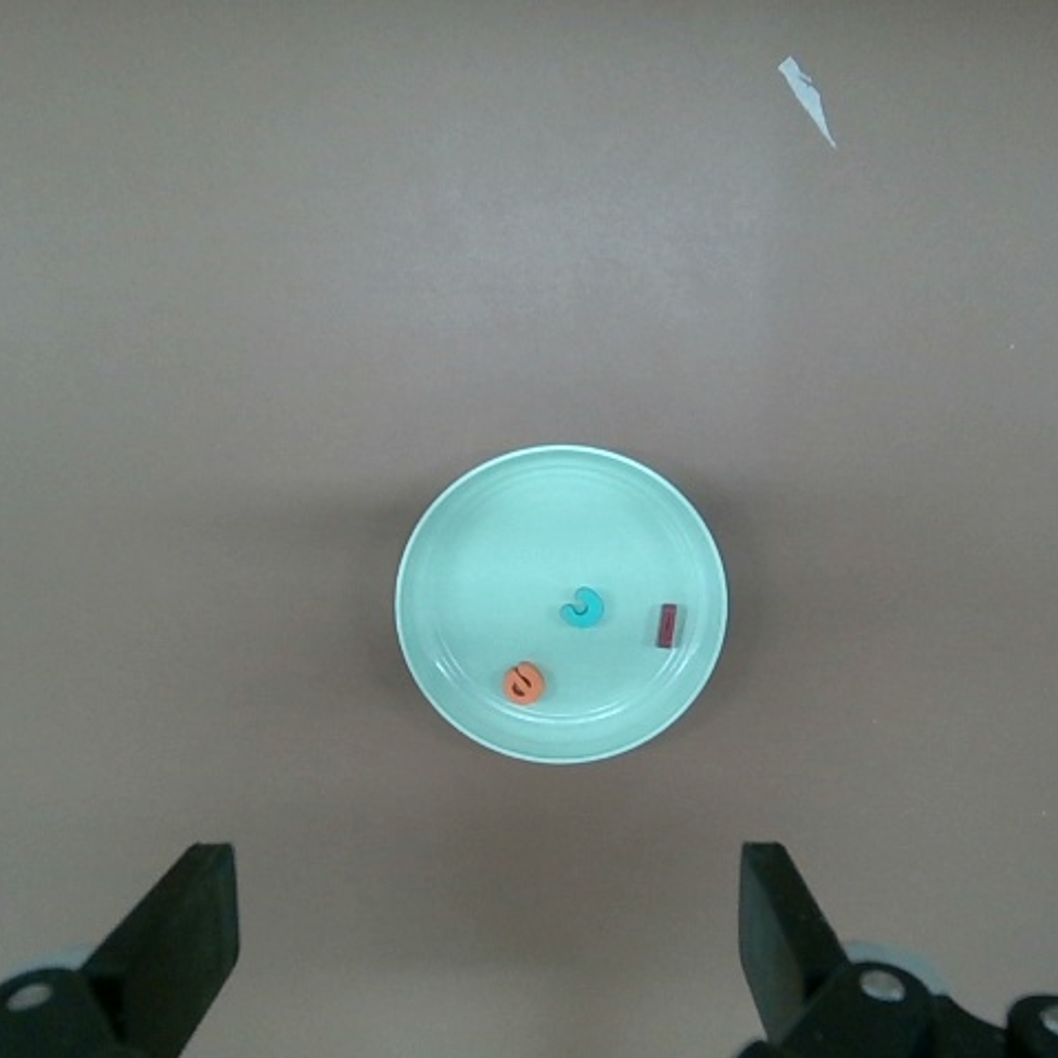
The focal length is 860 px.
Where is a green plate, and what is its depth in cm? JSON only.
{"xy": [534, 527], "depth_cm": 52.0}
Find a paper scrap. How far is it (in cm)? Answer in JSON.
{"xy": [799, 82], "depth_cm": 47.2}
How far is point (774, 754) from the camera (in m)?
0.553
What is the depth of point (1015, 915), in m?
0.575
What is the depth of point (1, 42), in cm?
47.2
